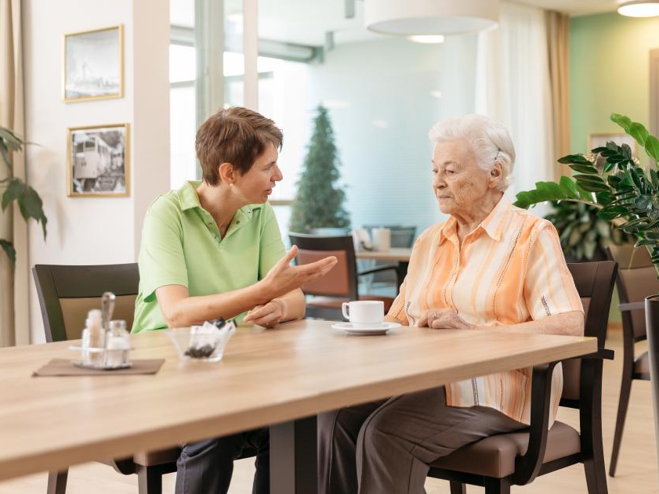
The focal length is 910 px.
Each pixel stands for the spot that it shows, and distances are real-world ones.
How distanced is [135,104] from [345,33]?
10.8 ft

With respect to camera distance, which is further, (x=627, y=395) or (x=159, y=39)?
(x=159, y=39)

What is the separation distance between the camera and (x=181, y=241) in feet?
7.60

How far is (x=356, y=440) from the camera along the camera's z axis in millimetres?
2209

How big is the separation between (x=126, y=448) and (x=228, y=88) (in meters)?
4.31

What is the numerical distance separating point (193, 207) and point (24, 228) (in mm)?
2902

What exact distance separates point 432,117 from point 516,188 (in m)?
0.92

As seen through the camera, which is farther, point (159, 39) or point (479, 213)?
point (159, 39)

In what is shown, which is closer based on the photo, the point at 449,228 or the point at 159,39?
the point at 449,228

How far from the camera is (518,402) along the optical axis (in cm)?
215

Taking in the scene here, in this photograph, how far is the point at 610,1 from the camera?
761 cm

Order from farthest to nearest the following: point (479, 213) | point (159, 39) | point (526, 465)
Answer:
point (159, 39) > point (479, 213) > point (526, 465)

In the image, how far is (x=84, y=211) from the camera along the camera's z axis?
4.73m

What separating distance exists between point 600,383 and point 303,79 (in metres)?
5.19

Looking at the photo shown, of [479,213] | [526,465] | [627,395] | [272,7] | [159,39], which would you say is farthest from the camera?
[272,7]

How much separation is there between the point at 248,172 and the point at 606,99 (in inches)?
254

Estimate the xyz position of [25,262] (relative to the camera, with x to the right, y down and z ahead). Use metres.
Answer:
(-1.65, 0.09, 4.95)

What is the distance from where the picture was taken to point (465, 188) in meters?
2.39

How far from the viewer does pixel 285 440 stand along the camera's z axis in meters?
1.60

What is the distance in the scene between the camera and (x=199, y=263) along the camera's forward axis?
234 cm

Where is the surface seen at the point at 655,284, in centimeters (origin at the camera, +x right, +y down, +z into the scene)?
(135, 16, 379)

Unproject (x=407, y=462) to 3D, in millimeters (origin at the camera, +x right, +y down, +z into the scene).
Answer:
(169, 469, 1995)

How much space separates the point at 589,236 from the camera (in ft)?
23.8
